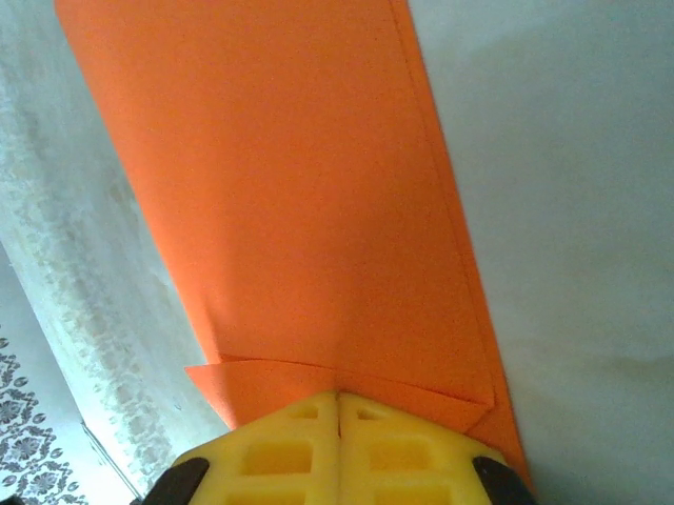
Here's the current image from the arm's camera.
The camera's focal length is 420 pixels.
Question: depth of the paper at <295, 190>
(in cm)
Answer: Estimated at 7.8 cm.

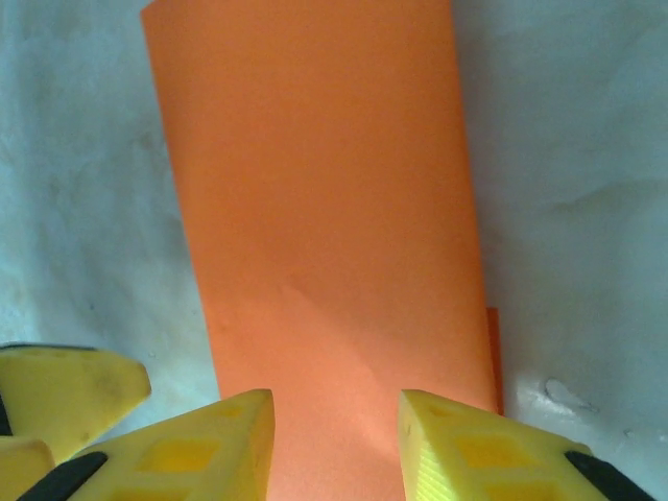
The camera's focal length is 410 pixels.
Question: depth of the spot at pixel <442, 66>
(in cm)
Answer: Estimated at 9.6 cm.

